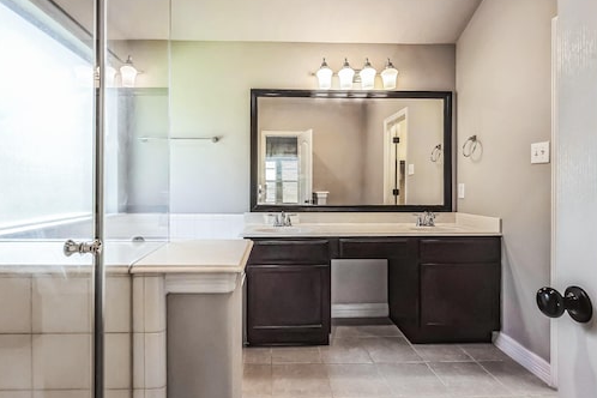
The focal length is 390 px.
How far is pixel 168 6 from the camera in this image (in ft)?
7.51

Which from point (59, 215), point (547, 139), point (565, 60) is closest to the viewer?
point (565, 60)

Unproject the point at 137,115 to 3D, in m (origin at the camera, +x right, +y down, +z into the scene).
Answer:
(-0.82, -0.42, 1.92)

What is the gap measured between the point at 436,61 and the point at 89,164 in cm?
275

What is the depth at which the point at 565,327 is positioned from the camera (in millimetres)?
661

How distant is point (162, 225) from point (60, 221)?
0.71 m

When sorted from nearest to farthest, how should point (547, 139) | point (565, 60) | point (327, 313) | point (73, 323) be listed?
point (565, 60) → point (73, 323) → point (547, 139) → point (327, 313)

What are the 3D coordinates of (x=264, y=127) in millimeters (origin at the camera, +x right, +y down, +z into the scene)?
(-269, -552, 2994)

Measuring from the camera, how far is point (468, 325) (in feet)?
8.55

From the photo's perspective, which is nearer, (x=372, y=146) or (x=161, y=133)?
(x=161, y=133)

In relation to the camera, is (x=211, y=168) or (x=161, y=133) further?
(x=211, y=168)

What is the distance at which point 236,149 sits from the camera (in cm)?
298

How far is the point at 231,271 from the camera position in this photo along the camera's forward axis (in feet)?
3.71

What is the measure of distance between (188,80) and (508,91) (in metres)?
2.20

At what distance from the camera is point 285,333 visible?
2519mm

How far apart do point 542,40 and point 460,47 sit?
36.9 inches

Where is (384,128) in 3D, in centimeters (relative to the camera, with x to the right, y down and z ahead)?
(67, -55, 308)

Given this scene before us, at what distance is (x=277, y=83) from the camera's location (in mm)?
3003

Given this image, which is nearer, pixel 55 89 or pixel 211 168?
pixel 55 89

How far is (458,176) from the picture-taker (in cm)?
310

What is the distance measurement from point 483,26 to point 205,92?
2028mm

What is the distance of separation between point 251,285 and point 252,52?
1754 mm

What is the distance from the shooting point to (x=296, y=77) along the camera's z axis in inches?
119
